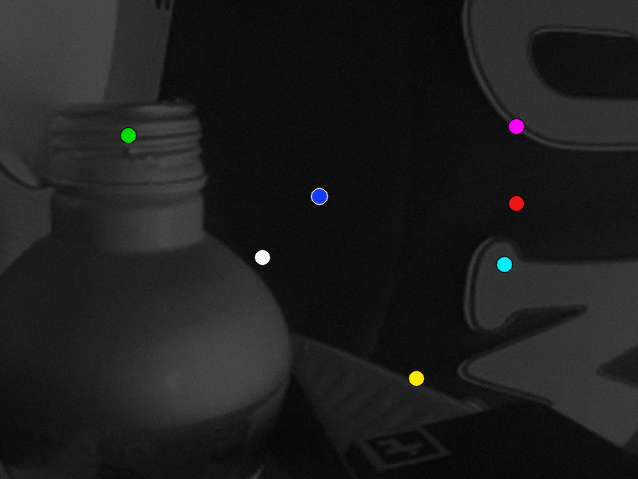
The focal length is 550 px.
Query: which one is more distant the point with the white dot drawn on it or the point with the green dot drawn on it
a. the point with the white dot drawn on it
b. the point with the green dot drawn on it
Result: a
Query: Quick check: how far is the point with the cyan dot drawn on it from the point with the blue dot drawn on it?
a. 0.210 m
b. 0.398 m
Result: a
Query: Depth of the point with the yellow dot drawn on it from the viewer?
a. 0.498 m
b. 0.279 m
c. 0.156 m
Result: a
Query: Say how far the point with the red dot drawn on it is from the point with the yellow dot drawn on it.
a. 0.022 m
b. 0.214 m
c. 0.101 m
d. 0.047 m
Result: b
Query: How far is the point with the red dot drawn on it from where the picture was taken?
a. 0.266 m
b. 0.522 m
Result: b
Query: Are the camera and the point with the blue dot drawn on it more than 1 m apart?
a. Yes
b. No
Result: b
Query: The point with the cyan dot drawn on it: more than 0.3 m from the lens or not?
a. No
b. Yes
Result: b
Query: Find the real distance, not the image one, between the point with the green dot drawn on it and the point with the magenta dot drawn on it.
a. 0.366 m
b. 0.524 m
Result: b
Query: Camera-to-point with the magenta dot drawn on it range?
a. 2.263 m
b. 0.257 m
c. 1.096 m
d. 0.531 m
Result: d
